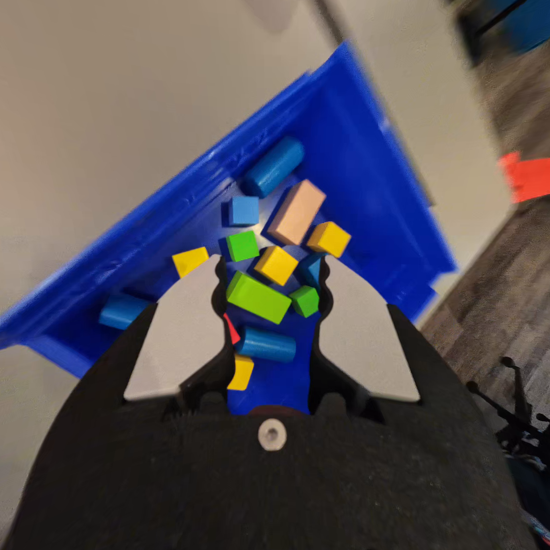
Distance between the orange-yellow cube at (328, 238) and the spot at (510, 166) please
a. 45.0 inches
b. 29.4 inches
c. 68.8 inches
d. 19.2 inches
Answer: c
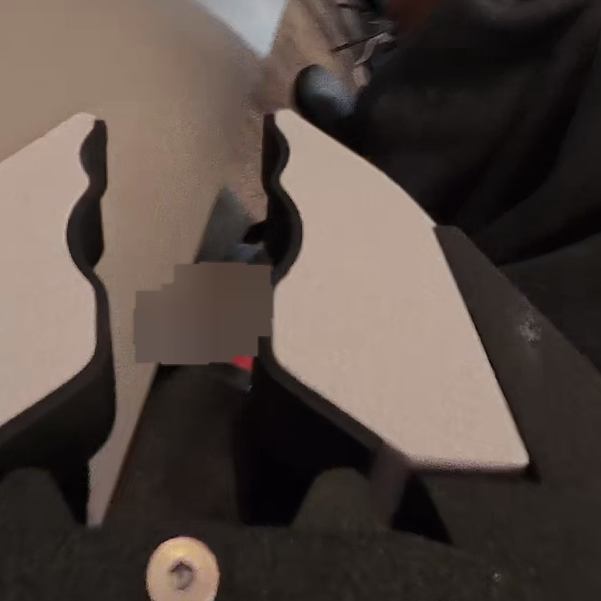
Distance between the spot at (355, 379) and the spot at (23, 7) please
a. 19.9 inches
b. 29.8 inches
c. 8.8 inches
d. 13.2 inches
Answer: c
